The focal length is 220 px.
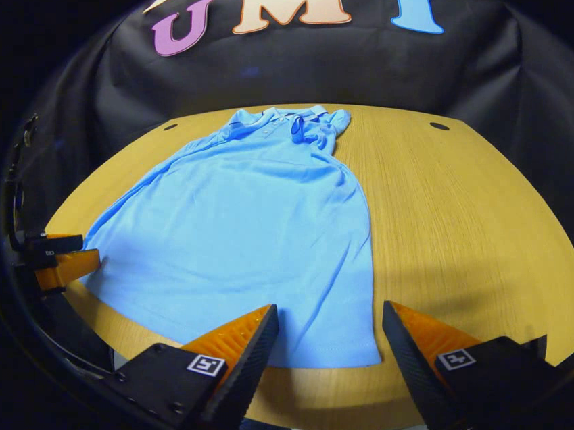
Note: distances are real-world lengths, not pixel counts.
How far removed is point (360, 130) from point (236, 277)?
0.382 metres

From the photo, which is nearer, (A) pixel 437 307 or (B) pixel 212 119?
(A) pixel 437 307

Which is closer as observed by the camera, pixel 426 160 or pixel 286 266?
pixel 286 266

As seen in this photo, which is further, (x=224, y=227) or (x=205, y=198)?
(x=205, y=198)

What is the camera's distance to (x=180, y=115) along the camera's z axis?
69.5 centimetres

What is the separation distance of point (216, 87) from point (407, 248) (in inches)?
30.82

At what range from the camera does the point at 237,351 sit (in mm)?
85

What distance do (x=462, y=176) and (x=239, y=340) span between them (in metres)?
0.355

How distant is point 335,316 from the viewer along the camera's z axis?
0.448ft

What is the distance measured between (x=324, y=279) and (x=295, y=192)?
0.424 ft

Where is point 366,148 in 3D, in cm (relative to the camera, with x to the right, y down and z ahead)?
(12.6, -12.7, 32.2)

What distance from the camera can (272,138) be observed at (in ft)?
1.233

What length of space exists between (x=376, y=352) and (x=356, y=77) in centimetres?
70.6

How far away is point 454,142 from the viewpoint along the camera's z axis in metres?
0.334

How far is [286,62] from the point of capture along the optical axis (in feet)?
1.633

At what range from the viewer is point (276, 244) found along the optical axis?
0.197 m

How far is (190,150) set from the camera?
37.2 cm

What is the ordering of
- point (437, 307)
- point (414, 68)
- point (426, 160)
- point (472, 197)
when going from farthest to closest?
point (414, 68) → point (426, 160) → point (472, 197) → point (437, 307)

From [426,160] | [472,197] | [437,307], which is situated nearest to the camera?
[437,307]

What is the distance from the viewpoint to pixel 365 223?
7.70 inches

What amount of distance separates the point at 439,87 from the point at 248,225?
2.375 feet

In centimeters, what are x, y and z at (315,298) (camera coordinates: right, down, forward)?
(1.9, 7.1, 15.0)

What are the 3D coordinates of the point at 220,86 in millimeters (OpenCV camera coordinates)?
(-256, -494, 595)
